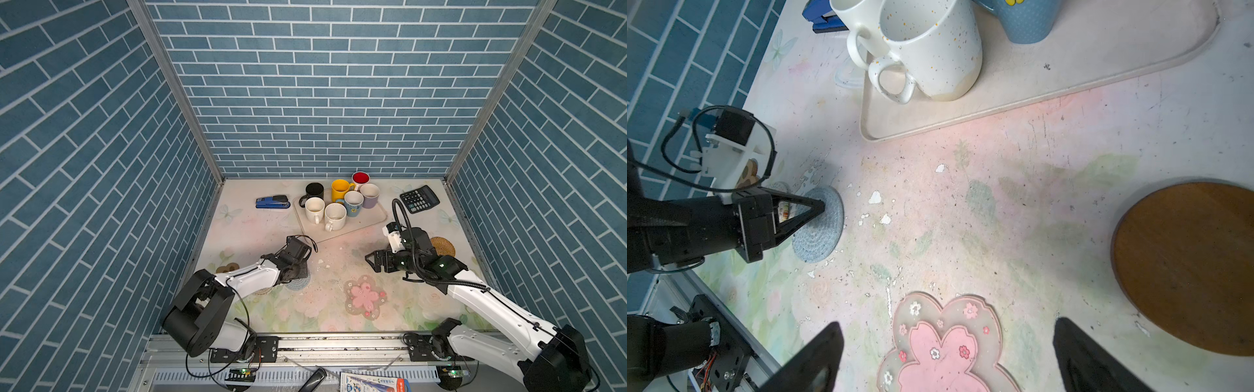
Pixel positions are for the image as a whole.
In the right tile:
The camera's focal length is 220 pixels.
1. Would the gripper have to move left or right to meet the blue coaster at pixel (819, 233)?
left
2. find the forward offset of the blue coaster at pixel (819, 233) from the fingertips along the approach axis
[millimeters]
211
